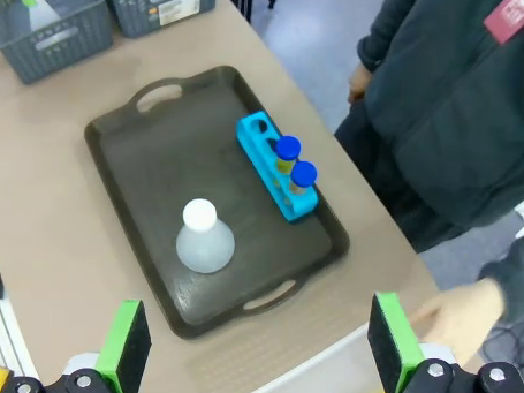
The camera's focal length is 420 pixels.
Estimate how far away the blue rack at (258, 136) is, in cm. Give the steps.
Actual span: about 17.3 cm
Edges: (247, 116), (305, 213)
Apparent span = sqrt((305 - 247)^2 + (213 - 116)^2) = 113 px
Depth = focal length * actual span / apparent span = 420 * 17.3 / 113 = 64.3 cm
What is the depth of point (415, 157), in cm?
63.8
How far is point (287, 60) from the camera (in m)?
1.972
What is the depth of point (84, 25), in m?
0.672
